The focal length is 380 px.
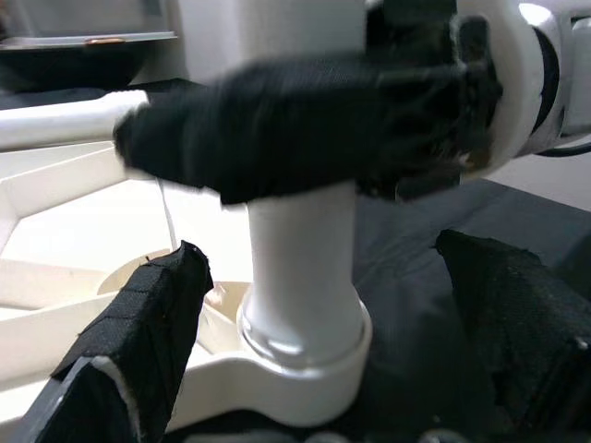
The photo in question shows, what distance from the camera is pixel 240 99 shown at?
74 millimetres

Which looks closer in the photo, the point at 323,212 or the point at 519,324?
the point at 519,324

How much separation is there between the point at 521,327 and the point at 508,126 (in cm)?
6.2

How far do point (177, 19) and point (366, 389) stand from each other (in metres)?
0.887

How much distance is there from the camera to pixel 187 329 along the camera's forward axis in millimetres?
86

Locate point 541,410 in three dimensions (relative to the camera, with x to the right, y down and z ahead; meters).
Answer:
(0.041, 0.032, 0.064)

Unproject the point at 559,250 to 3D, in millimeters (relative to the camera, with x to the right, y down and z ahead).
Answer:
(191, 21, 277)

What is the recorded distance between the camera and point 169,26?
82.4 cm

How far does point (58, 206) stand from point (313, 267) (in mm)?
302

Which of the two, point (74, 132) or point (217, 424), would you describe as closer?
point (217, 424)

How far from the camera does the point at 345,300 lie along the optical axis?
0.149m

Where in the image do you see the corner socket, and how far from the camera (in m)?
[300,356], 0.146 m

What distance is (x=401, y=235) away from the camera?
291mm

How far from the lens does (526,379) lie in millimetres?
67

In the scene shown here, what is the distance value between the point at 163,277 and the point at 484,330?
0.225 feet

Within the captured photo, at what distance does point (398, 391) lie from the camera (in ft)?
0.561

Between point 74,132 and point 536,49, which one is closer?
point 536,49

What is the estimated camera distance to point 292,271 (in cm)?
13.5
